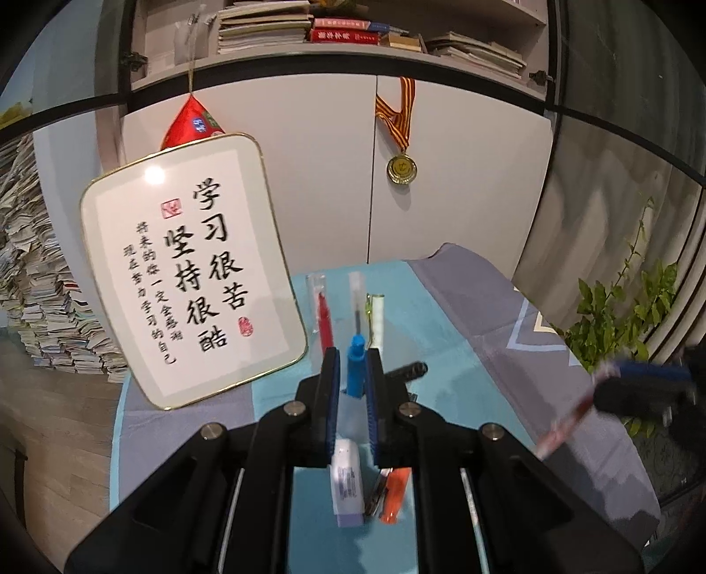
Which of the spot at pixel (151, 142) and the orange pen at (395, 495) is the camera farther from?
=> The spot at pixel (151, 142)
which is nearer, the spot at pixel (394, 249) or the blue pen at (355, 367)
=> The blue pen at (355, 367)
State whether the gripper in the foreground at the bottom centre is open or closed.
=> Slightly open
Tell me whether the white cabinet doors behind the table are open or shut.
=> The white cabinet doors are shut.
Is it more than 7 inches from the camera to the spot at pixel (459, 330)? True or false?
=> True
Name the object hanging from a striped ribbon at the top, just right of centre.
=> It is a gold-coloured medal.
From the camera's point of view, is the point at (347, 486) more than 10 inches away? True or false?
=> False
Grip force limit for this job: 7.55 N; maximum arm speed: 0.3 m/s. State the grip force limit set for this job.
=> 7.55 N
